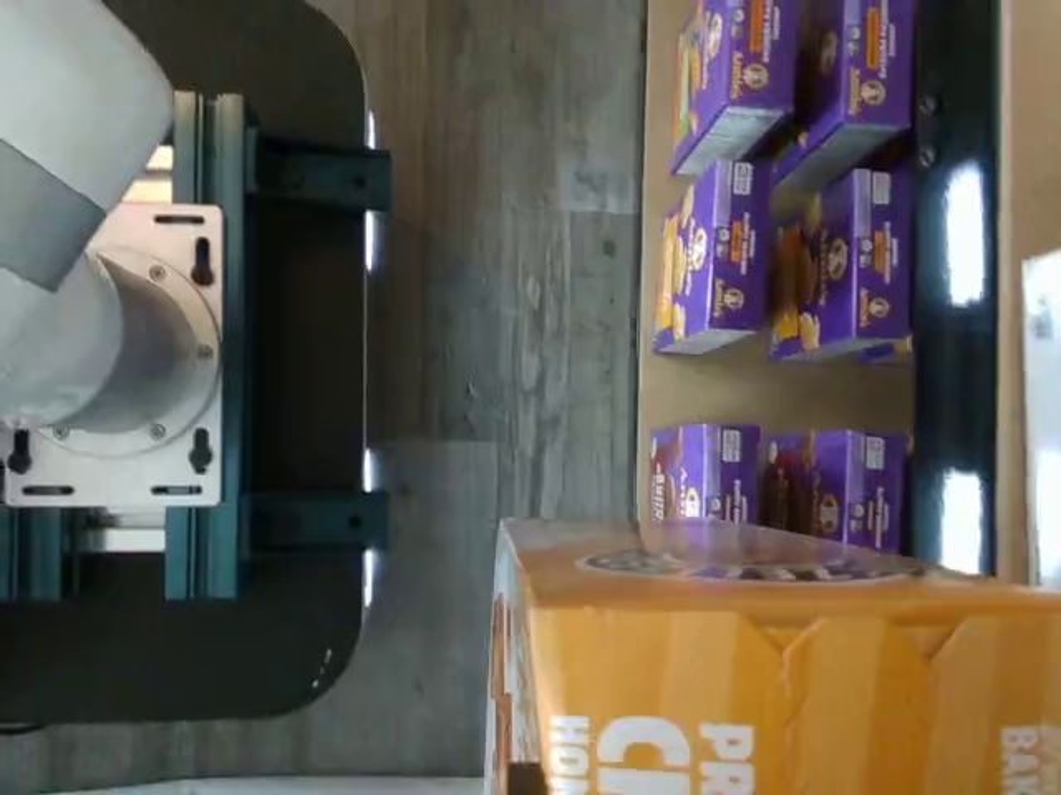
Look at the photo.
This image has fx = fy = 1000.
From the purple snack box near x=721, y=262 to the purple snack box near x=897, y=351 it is 8 inches.
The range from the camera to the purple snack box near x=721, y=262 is 32 inches.
